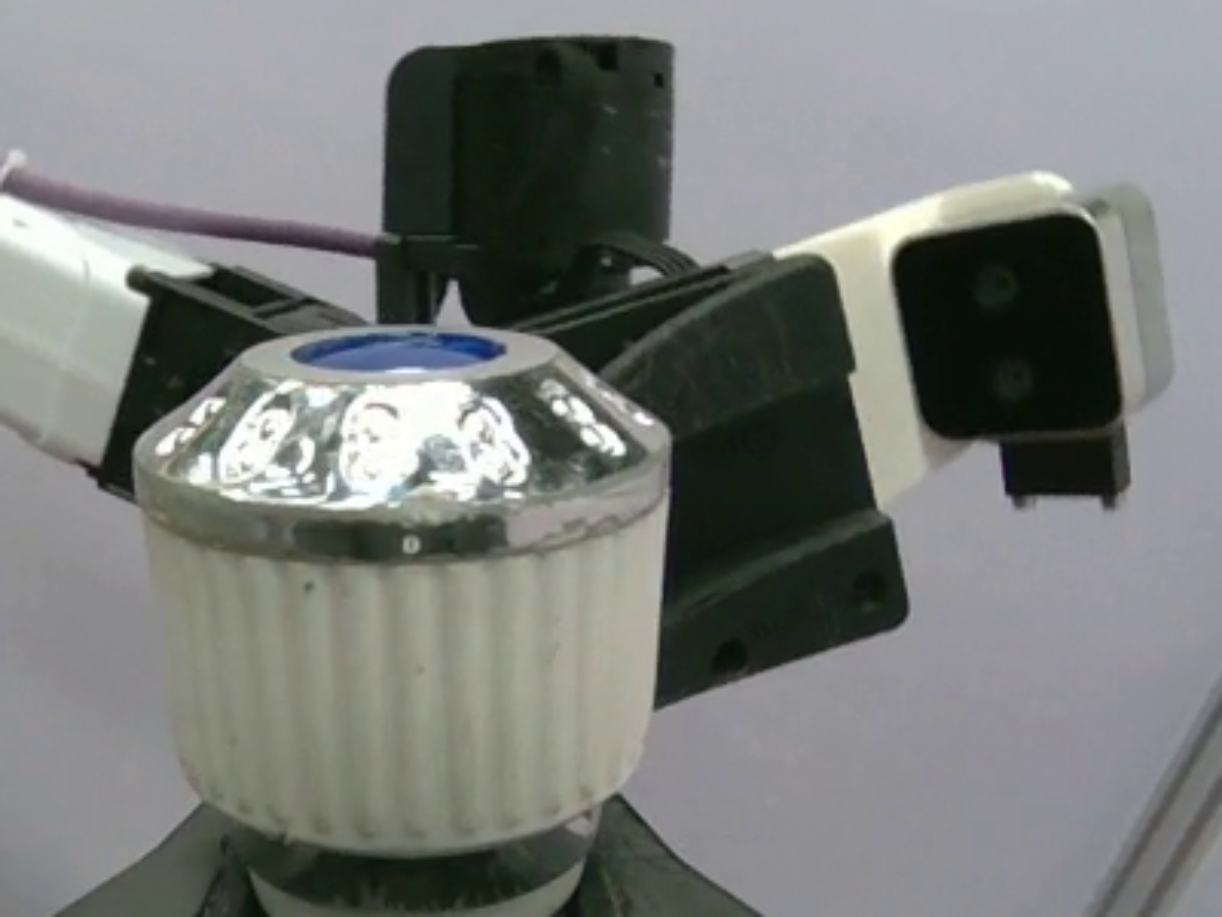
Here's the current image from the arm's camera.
How wide is the round ribbed knob located at (398, 487), so I know how far to open the claw?
Answer: 3.8 centimeters
Distance of the round ribbed knob located at (398, 487) from the lens?
Answer: 9.2 centimeters
